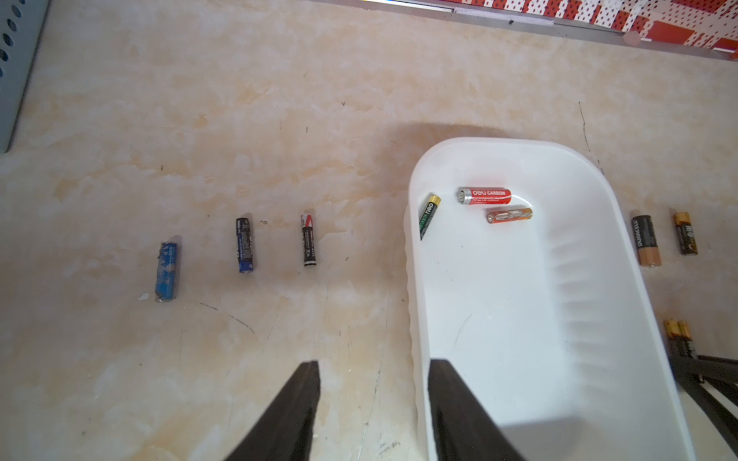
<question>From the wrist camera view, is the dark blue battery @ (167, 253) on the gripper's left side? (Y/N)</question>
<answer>Y.</answer>
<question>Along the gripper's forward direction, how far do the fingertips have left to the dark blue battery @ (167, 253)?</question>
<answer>Around 10.9 centimeters.</answer>
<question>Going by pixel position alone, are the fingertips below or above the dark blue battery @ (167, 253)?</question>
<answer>Below.</answer>
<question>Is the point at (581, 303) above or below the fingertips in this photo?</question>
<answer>Above.</answer>
